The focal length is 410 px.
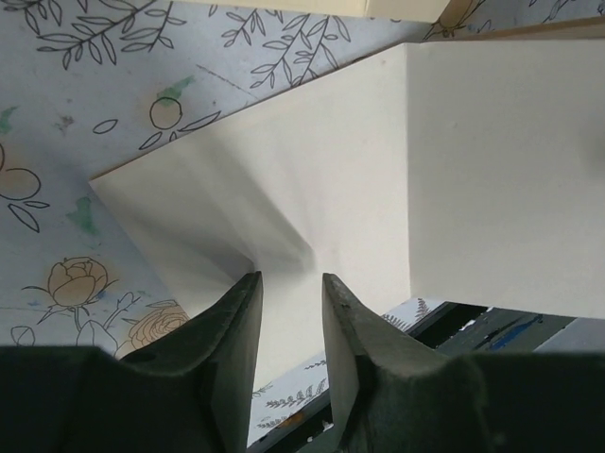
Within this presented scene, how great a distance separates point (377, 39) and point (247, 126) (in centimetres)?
4.5

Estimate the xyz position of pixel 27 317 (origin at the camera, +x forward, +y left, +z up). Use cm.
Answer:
(11.8, 8.2, -2.7)

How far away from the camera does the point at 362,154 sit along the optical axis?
13.7 centimetres

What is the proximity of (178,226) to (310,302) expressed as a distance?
72 mm

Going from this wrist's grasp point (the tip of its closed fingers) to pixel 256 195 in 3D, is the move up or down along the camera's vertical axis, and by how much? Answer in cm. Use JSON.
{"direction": "up", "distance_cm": 3.0}

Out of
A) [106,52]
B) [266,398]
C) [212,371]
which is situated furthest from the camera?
[266,398]

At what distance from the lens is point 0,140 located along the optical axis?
0.089 m

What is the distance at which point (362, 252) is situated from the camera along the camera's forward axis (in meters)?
0.167

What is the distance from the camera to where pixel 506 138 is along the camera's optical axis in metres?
0.129

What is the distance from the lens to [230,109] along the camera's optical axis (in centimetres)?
10.9

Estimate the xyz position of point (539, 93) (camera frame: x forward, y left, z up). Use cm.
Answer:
(11.6, -6.7, 3.8)

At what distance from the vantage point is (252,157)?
12.0cm

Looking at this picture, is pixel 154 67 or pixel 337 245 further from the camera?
pixel 337 245

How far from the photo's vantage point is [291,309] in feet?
0.554

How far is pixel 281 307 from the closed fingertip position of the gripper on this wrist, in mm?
21

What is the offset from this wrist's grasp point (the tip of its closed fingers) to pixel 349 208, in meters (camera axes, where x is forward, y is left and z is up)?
(0.000, -0.022, 0.027)

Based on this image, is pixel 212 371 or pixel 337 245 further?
pixel 337 245

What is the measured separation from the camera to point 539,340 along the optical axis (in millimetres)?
330

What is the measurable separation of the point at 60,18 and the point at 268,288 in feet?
0.347

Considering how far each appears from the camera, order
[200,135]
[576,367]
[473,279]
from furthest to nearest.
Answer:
1. [473,279]
2. [200,135]
3. [576,367]

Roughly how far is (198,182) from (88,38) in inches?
1.76

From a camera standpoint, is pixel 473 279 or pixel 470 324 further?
pixel 470 324

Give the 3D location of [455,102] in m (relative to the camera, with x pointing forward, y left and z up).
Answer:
(0.129, -0.048, 0.039)

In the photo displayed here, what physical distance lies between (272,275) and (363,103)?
0.069 meters

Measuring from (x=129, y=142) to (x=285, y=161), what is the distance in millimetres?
46

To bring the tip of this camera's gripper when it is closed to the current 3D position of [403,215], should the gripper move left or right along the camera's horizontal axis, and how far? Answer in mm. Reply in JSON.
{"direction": "right", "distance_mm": 45}

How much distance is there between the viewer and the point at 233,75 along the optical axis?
104mm
